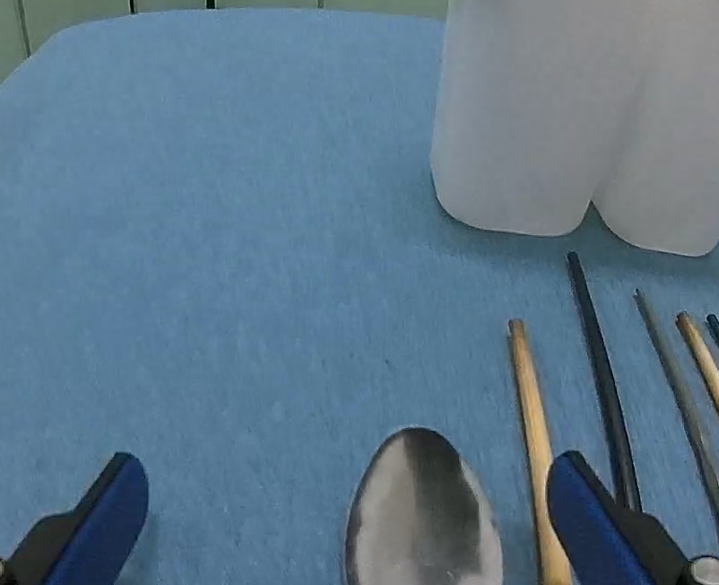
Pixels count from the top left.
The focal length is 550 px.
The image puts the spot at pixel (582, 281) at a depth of 20 cm.
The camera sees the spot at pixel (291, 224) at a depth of 21 cm.
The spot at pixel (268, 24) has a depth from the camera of 39 cm.
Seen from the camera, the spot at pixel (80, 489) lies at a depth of 13 cm.
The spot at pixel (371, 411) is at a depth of 15 cm.
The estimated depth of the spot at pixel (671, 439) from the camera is 15 cm.
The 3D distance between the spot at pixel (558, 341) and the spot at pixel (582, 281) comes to 3 cm.
